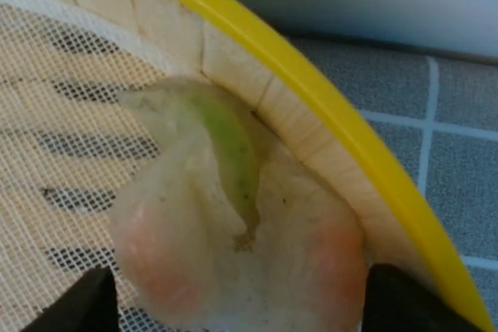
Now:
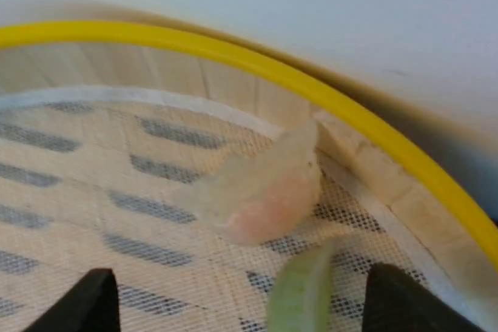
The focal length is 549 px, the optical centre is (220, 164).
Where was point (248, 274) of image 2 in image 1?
[43, 191]
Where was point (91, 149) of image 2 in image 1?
out of view
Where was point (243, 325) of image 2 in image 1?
[48, 254]
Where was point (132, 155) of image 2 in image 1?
out of view
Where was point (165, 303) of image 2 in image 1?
out of view
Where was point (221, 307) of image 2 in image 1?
[13, 240]
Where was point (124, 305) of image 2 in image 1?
out of view
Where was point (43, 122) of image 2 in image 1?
out of view
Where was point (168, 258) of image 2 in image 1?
out of view
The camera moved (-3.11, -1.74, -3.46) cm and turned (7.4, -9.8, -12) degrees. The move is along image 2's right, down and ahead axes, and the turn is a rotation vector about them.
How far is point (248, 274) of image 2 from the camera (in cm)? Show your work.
Match in image 1: (43, 191)
Lens distortion: small
Without the rotation = (43, 191) rotated by (-7.4, 9.8, 12) degrees = (131, 233)
Parallax in x = 131 - 248 = -117 px
Pixels from centre = 131 - 220 = -89 px
Depth = (focal length * move right - pixels from centre * move ahead) / parallax = (549 * (-3.11) - (-89) * (-3.46)) / (-117) = (-1707.39 - 307.94) / (-117) = -2015.33 / (-117) = 17.2 cm
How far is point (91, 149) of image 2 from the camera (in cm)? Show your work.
Match in image 1: out of view, so can't triangulate
Depth: about 18.6 cm
